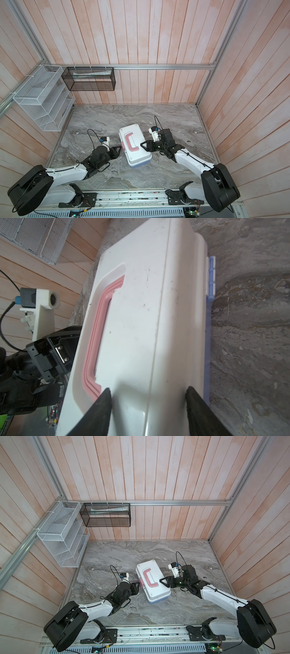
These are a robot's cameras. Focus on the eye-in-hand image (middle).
Is 6 inches more than the distance from the fingertips to the pink handle at [94, 338]? (yes/no) Answer: yes
